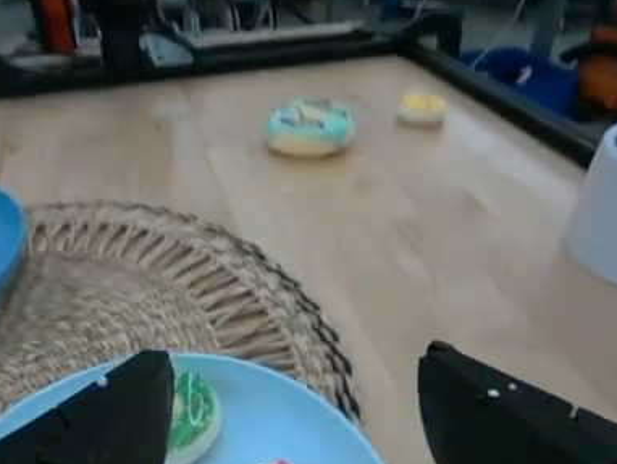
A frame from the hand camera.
To grasp the teal donut near (309, 131), what opening width is needed? [cm] Leave out the unit. 7.7
